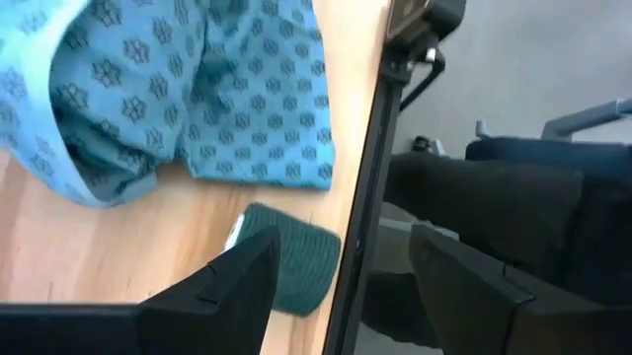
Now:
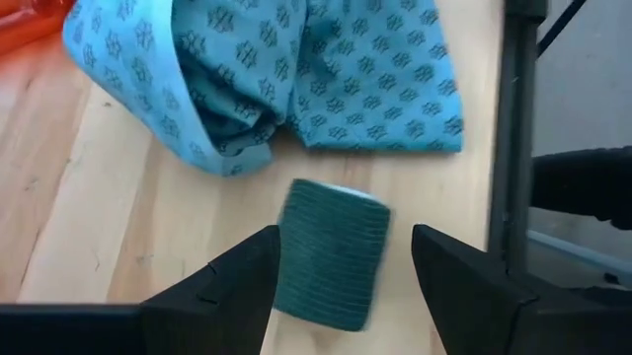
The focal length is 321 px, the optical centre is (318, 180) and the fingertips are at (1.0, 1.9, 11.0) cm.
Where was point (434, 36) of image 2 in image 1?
[320, 87]
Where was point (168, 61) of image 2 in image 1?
[44, 116]
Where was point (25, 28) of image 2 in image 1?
out of view
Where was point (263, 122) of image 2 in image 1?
[148, 165]
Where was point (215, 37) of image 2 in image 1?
[100, 93]
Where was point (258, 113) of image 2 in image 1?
[143, 160]
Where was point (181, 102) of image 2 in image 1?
[57, 152]
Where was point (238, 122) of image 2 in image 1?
[121, 169]
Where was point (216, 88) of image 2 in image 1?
[99, 135]
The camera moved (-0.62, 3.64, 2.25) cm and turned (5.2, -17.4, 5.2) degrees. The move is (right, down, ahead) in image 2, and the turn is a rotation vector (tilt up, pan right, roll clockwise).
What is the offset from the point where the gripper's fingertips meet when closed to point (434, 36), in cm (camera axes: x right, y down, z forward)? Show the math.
In image 1: (320, 87)
Lens distortion: small
Without the rotation = (320, 87) rotated by (-5.2, 17.4, -5.2) degrees = (412, 110)
Disparity in y = 110 - 36 = 74 px
Pixels from centre = 110 - 180 = -70 px
Depth = (focal length × move down - pixels from centre × move ahead) / disparity = (321 × 3.64 - (-70) × 2.25) / 74 = (1168.44 - (-157.5)) / 74 = 1325.94 / 74 = 17.9 cm
Right of the camera = (x - centre x) × depth / focal length = (434 - 318) × 17.9 / 321 = 6.5 cm
Down from the camera = (y - centre y) × depth / focal length = (36 - 180) × 17.9 / 321 = -8.0 cm
From the fingertips = (right, down, depth) - fingertips = (6.5, -8.0, 17.9) - (1.0, 1.9, 11.0) = (5.5, -9.9, 6.9) cm
Is that point where the fingertips would close? no
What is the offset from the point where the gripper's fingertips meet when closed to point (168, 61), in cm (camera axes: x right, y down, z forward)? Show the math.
In image 1: (44, 116)
Lens distortion: small
Without the rotation = (44, 116) rotated by (-5.2, 17.4, -5.2) degrees = (180, 171)
Disparity in y = 171 - 61 = 110 px
Pixels from centre = 171 - 180 = -9 px
Depth = (focal length × move down - pixels from centre × move ahead) / disparity = (321 × 3.64 - (-9) × 2.25) / 110 = (1168.44 - (-20.25)) / 110 = 1188.69 / 110 = 10.8 cm
Right of the camera = (x - centre x) × depth / focal length = (168 - 318) × 10.8 / 321 = -5.0 cm
Down from the camera = (y - centre y) × depth / focal length = (61 - 180) × 10.8 / 321 = -4.0 cm
From the fingertips = (right, down, depth) - fingertips = (-5.0, -4.0, 10.8) - (1.0, 1.9, 11.0) = (-6.0, -5.9, -0.2) cm
Is that point where the fingertips would close? no
